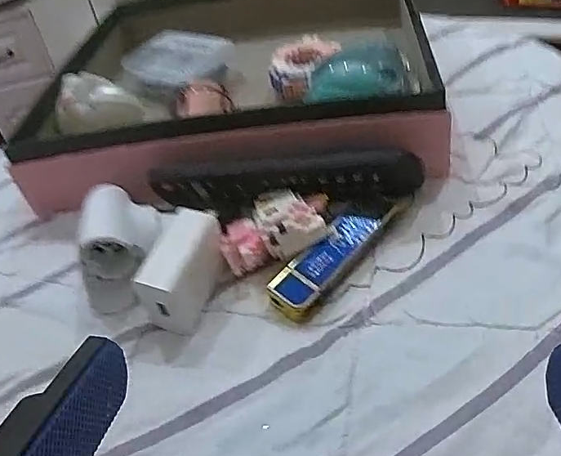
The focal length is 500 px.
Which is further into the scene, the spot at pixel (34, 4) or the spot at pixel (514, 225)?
spot at pixel (34, 4)
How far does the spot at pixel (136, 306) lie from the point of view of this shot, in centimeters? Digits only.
25.6
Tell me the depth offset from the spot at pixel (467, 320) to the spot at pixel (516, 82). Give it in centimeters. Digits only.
11.5
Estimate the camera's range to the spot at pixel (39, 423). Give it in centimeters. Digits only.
7.8
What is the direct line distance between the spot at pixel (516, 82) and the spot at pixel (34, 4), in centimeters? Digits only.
109.4
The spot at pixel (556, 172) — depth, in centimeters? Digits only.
26.1
